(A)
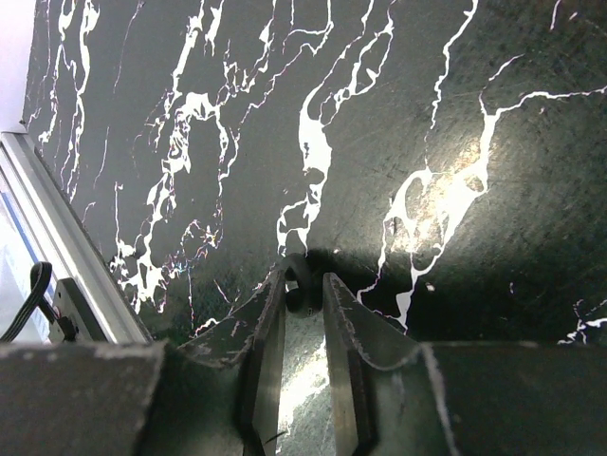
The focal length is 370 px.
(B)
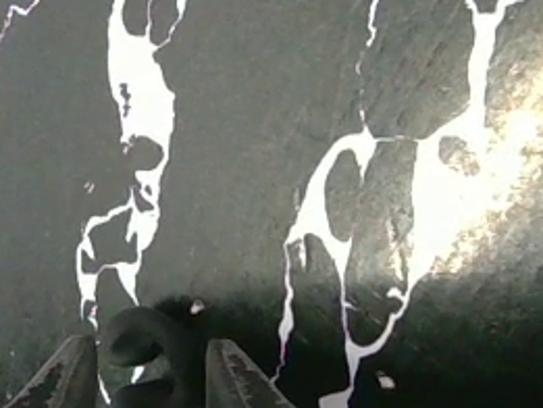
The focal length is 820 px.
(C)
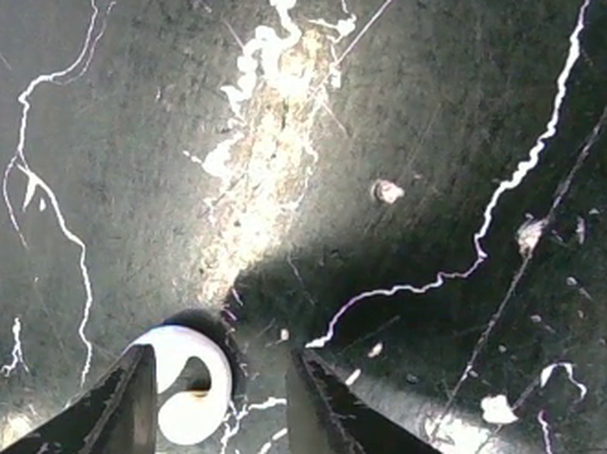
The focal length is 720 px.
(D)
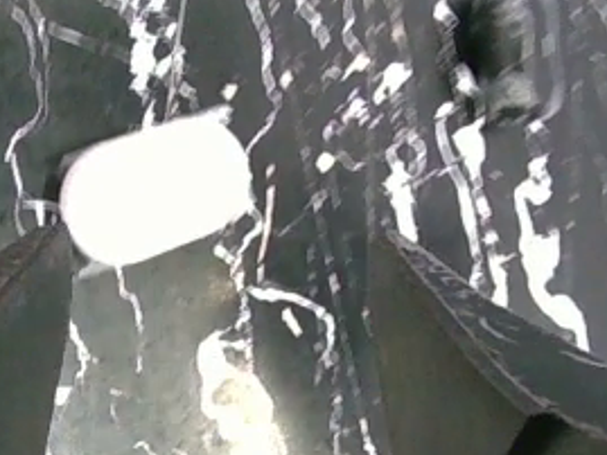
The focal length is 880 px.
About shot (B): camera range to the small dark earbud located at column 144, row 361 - 6.0 inches.
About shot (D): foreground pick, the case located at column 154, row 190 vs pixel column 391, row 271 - Pixel column 391, row 271.
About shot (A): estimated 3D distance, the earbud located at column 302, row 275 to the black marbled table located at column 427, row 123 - 2.9 inches.
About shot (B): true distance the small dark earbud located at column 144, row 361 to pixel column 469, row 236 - 2.5 inches.
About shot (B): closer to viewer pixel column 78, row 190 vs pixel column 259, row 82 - Pixel column 259, row 82.
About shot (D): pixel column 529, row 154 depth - 16.4 inches.
